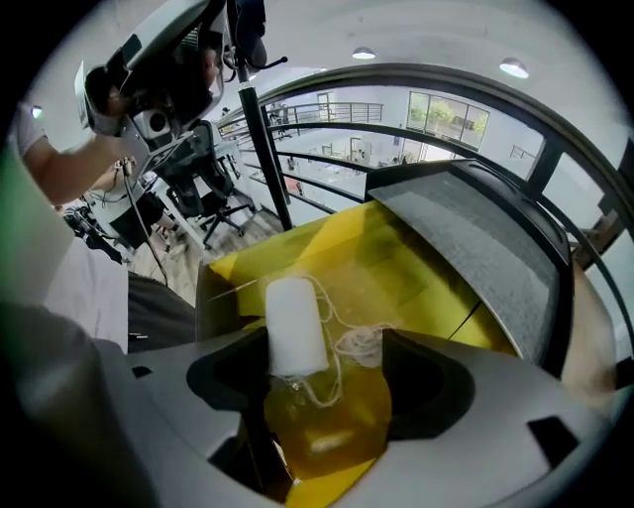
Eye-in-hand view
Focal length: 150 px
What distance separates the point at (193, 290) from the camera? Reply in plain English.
108.0 centimeters or so.
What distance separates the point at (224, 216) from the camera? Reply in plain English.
139.4 centimeters or so.
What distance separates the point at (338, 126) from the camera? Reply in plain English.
51.4 centimeters or so.
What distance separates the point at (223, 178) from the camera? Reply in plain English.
114.0 centimeters or so.
